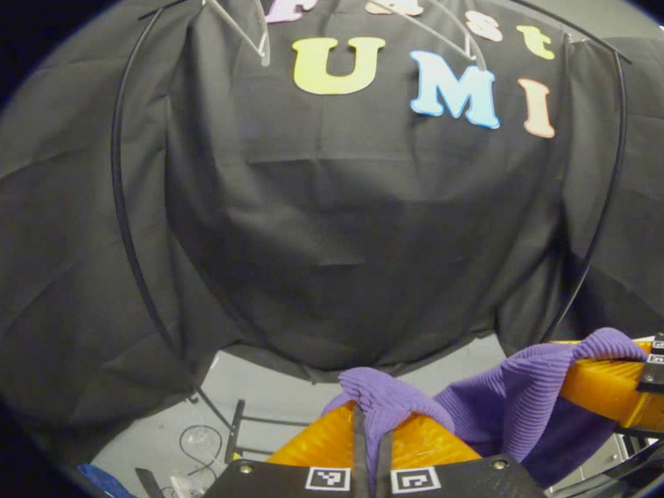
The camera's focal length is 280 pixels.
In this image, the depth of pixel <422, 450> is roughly 78mm.
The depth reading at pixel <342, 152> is 811mm.
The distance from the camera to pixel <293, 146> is 822mm.
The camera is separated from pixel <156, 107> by 791mm.
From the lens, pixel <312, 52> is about 739mm away.
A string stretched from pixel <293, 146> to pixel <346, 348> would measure 922mm.
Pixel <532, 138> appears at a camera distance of 783mm.
